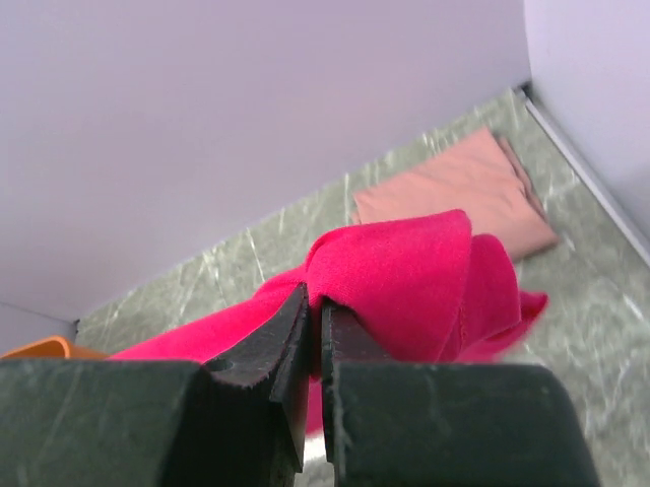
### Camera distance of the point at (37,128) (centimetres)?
57.0 cm

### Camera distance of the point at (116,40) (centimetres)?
49.8 cm

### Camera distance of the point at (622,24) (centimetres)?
38.2 cm

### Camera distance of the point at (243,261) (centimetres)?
81.3 cm

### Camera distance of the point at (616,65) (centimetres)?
41.8 cm

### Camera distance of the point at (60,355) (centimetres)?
74.4 cm

